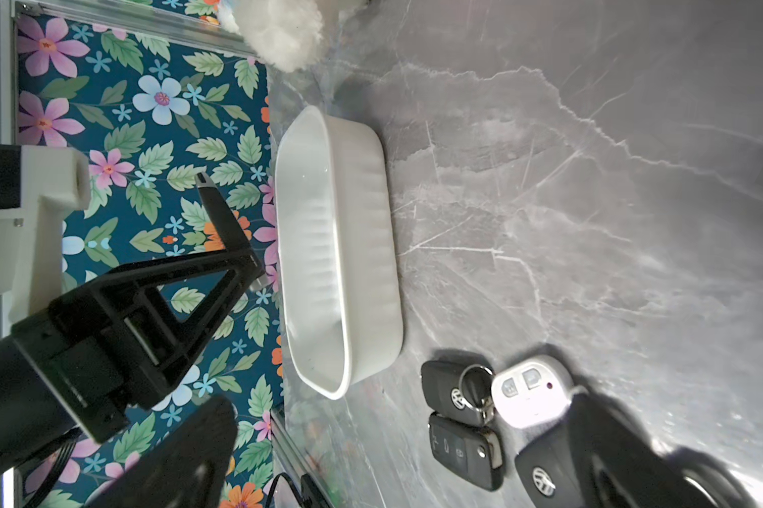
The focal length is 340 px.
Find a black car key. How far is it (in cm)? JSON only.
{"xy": [467, 450], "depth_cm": 22.5}
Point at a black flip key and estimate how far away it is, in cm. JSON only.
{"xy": [545, 463], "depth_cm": 18.0}
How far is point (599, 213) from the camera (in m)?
0.17
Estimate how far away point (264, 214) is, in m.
0.73
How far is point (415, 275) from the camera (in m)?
0.29
